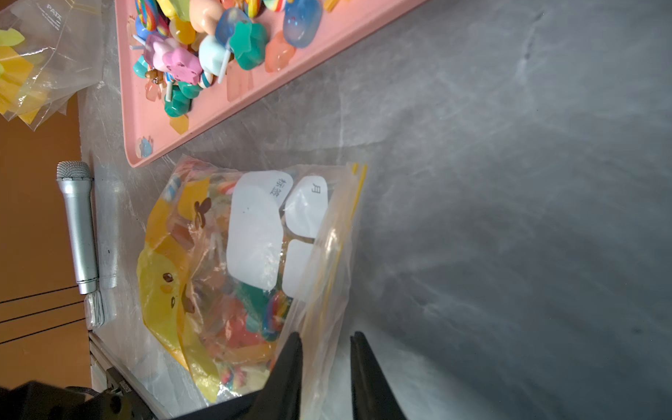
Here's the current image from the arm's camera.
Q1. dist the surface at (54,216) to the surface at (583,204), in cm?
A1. 81.2 centimetres

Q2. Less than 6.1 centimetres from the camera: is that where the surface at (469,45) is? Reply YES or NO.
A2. NO

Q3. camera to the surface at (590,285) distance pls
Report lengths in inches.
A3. 2.9 inches

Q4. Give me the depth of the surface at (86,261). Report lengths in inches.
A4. 17.6 inches

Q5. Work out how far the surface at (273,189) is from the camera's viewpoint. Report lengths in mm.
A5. 118 millimetres

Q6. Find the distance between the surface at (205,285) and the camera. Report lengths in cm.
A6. 14.8 centimetres

